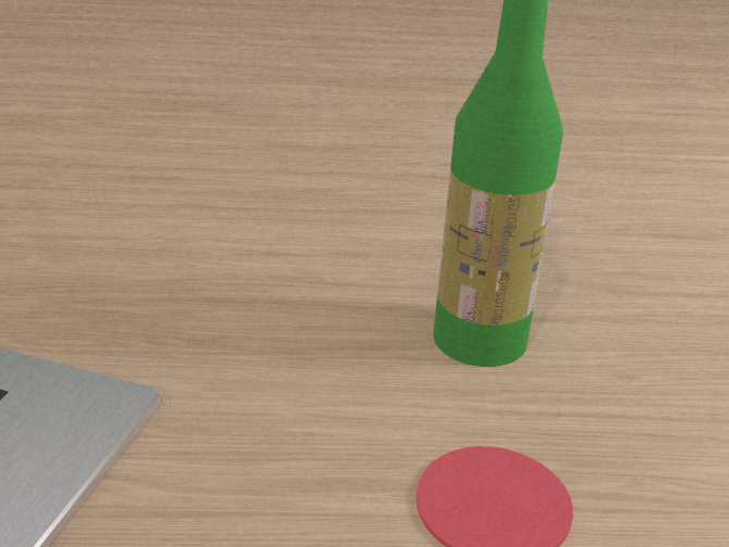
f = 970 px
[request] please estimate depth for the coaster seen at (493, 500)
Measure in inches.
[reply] 24.6
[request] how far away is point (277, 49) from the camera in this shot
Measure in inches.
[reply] 52.5
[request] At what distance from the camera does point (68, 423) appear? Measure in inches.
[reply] 25.8
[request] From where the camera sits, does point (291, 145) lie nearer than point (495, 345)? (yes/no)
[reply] No.
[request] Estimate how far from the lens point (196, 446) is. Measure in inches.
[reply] 26.0
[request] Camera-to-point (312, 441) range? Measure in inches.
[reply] 26.4
